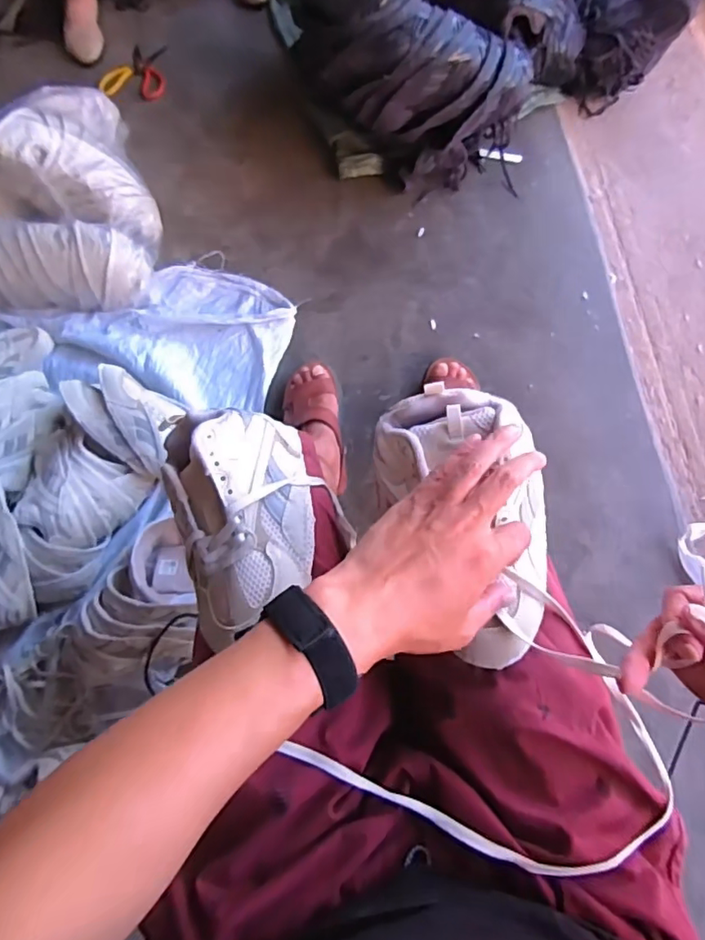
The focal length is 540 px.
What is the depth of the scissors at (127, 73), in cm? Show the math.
Edges: (98, 82), (166, 82)
True size across the view ≈ 15.4 cm
Apparent size = 166 − 98 = 68 px
Depth = focal length × true size / apparent size = 540 × 15.4 / 68 = 122.3 cm
